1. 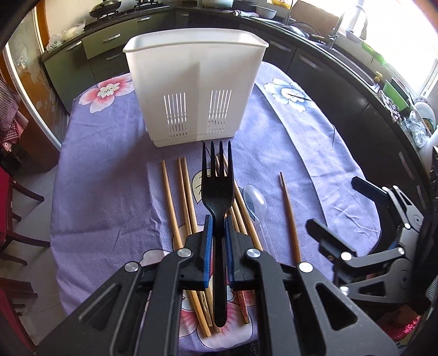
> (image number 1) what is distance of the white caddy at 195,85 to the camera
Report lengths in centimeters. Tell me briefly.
Approximately 15.9 centimeters.
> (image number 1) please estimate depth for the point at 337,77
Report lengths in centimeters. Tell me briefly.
Somewhere near 46.9 centimeters.
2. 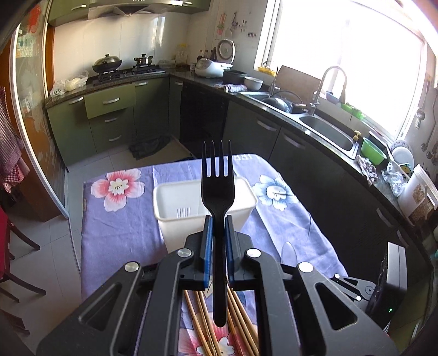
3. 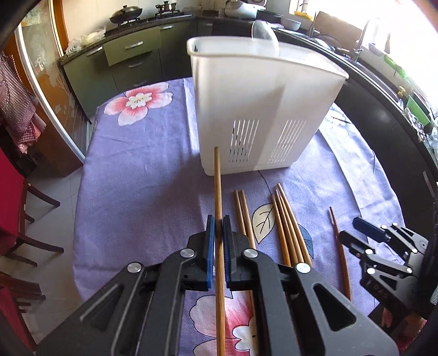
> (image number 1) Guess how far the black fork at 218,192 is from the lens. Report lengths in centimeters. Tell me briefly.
Looks like 13.0 centimeters.
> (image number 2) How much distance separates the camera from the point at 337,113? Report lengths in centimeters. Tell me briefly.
It's 94.8 centimeters away.
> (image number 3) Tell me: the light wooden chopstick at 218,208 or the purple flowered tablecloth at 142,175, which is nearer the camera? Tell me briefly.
Looks like the light wooden chopstick.
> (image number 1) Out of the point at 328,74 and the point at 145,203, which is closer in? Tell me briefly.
The point at 145,203 is in front.
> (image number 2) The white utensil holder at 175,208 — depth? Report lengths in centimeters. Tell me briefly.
The depth is 27.5 centimeters.
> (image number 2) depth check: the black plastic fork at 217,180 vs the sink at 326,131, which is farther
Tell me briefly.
The farther one is the sink.
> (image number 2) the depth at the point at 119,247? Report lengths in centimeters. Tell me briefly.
Approximately 29.7 centimeters.
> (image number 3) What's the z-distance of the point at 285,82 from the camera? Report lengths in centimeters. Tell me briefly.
10.7 centimeters or so.
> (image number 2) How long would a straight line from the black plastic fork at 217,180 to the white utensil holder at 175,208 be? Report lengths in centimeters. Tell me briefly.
It's about 16.6 centimeters.
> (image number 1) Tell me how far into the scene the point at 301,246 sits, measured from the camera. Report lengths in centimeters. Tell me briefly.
Its depth is about 20.0 centimeters.
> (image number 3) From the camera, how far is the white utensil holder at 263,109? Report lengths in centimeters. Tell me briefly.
It's roughly 13.2 centimeters from the lens.
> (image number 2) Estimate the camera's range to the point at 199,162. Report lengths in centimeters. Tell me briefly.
Estimated at 54.1 centimeters.
